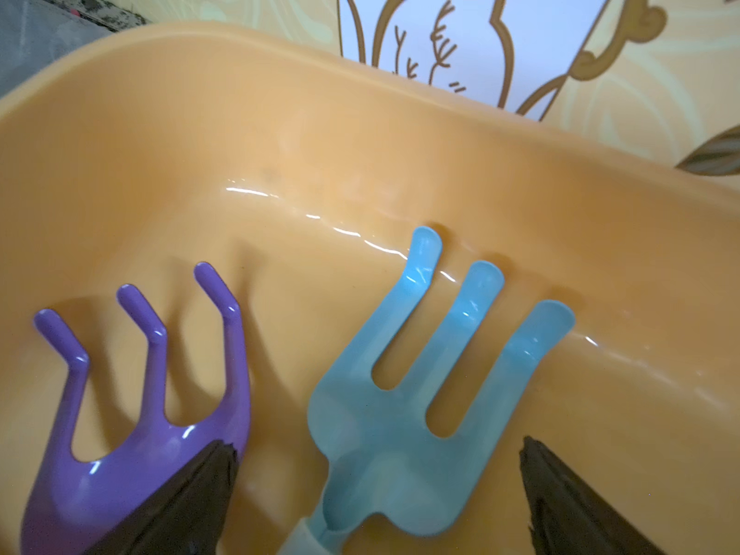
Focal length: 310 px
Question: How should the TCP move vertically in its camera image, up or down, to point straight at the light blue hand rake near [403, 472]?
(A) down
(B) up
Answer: A

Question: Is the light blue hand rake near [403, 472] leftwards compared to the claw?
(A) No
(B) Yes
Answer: A

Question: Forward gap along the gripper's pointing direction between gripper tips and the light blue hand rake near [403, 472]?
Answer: 0.9 cm

